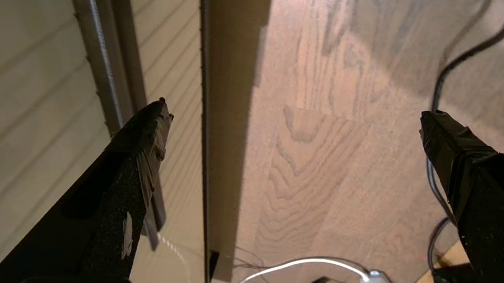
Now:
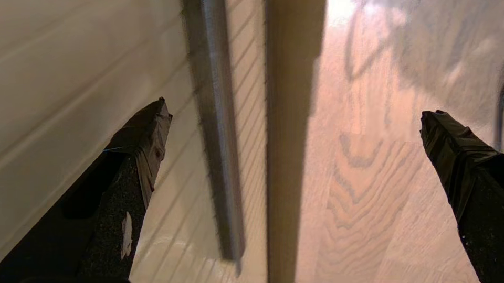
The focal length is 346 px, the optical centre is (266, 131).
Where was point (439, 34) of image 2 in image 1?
[387, 15]
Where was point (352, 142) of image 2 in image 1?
[295, 116]
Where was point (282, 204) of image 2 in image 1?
[225, 173]
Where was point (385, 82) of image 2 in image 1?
[331, 58]
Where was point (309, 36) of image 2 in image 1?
[256, 2]
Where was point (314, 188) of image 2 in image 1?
[256, 159]
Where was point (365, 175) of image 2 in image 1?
[306, 150]
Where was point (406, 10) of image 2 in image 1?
out of view
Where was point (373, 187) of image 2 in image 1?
[313, 161]
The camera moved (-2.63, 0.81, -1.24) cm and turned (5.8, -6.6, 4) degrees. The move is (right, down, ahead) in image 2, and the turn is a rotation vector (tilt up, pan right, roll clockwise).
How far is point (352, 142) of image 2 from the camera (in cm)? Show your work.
In image 1: (295, 116)
Lens distortion: small
With the camera's turn undone = (295, 116) rotated by (-5.8, 6.6, -4) degrees = (336, 148)
Disparity in x = 336 − 352 = -16 px
Pixels from centre = 336 − 266 = 70 px
Depth = (focal length × move right − pixels from centre × move ahead) ÷ disparity = (346 × (-2.63) − 70 × (-1.24)) ÷ (-16) = (-909.98 − (-86.8)) ÷ (-16) = -823.18 ÷ (-16) = 51.4 cm
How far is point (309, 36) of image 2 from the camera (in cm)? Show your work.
In image 1: (256, 2)
Lens distortion: small
With the camera's turn undone = (256, 2) rotated by (-5.8, 6.6, -4) degrees = (288, 40)
Disparity in x = 288 − 309 = -21 px
Pixels from centre = 288 − 266 = 22 px
Depth = (focal length × move right − pixels from centre × move ahead) ÷ disparity = (346 × (-2.63) − 22 × (-1.24)) ÷ (-21) = (-909.98 − (-27.28)) ÷ (-21) = -882.7 ÷ (-21) = 42.0 cm
